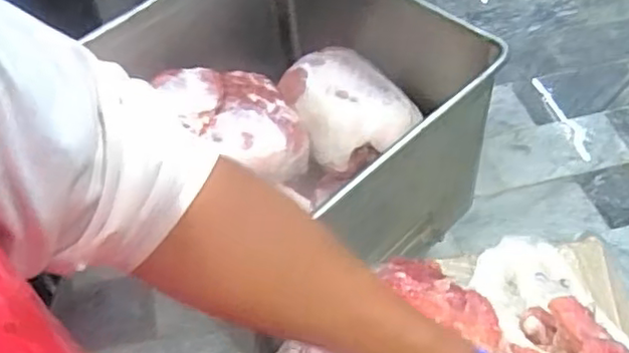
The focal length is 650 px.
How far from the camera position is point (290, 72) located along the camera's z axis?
143.2 cm

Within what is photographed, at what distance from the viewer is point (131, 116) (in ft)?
1.124

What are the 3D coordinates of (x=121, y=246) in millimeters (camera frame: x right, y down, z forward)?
(-108, 39, 366)

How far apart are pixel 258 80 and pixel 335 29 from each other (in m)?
0.214

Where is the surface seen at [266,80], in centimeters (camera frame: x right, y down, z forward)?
(-10.2, -20.6, 140.1)

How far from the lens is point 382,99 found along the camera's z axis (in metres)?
1.329

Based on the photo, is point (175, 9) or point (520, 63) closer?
point (175, 9)

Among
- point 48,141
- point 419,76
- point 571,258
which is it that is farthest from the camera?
point 419,76

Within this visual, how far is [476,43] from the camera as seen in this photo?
119.4cm

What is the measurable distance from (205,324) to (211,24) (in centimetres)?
71.7

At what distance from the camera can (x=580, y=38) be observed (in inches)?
82.51

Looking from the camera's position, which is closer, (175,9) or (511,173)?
(175,9)

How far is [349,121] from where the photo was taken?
1.334 m

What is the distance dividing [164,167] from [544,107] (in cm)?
176.9

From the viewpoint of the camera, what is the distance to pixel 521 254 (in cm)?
73.6

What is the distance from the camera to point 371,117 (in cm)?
132.2

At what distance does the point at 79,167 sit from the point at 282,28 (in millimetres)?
1251

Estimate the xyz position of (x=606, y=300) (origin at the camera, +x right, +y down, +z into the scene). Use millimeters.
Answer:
(335, 142, 750)

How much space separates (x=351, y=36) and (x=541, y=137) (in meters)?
0.740

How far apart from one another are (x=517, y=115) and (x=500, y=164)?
0.200 meters

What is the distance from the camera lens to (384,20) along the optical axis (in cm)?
136.1

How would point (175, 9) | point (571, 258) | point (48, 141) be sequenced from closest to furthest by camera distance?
point (48, 141)
point (571, 258)
point (175, 9)

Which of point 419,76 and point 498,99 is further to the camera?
point 498,99
